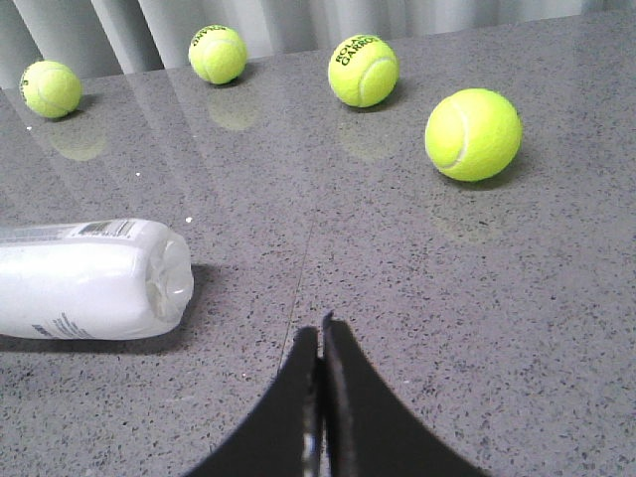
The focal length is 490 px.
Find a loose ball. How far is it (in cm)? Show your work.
Pixel: (471, 133)
Edges: (473, 88), (473, 181)
Apparent size = 181 - 88 = 93 px
Actual size ~ 6.5 cm
Depth = focal length * actual size / apparent size = 490 * 6.5 / 93 = 34.2 cm
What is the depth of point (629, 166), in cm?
35.3
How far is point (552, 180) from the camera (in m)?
0.357
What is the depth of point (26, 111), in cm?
65.5
